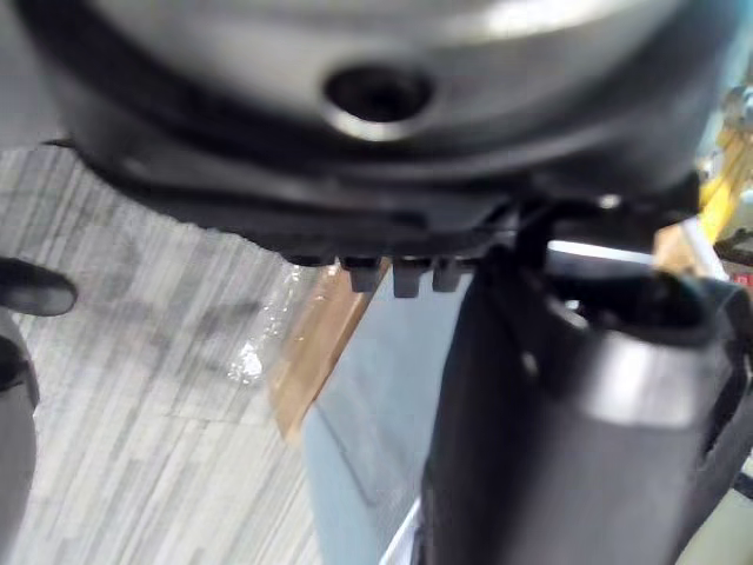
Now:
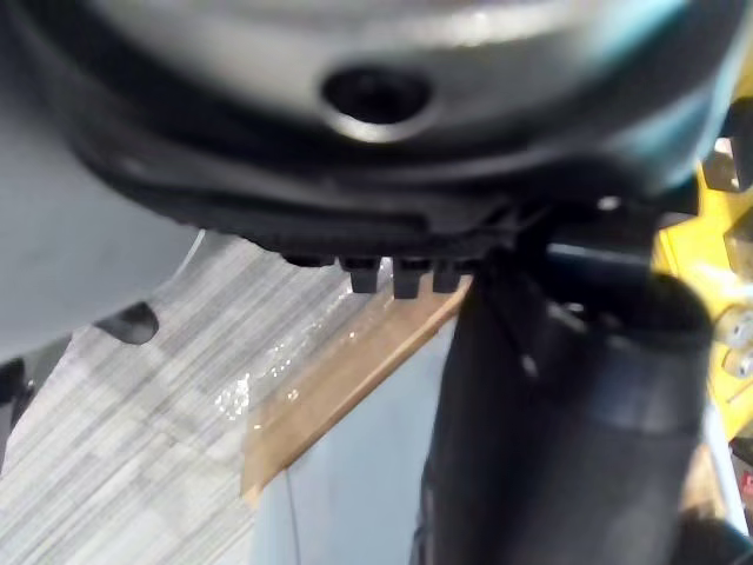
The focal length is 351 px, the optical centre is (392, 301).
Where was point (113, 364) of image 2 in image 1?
[113, 375]
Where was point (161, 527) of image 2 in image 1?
[228, 500]
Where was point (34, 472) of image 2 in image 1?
[88, 494]
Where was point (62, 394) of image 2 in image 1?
[80, 416]
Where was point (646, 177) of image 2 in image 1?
on the gripper
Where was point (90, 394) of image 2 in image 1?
[104, 410]
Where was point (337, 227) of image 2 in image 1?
on the gripper
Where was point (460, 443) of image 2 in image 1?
on the gripper
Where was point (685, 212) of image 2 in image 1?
on the gripper
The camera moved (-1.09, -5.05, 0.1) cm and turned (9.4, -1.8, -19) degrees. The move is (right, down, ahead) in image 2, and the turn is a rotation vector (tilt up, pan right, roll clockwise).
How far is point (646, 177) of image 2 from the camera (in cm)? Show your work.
Same point in image 1: it moves with the camera, so can't triangulate
Depth: about 4.9 cm
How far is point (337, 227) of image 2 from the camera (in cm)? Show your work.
Same point in image 1: it moves with the camera, so can't triangulate
Depth: about 5.8 cm
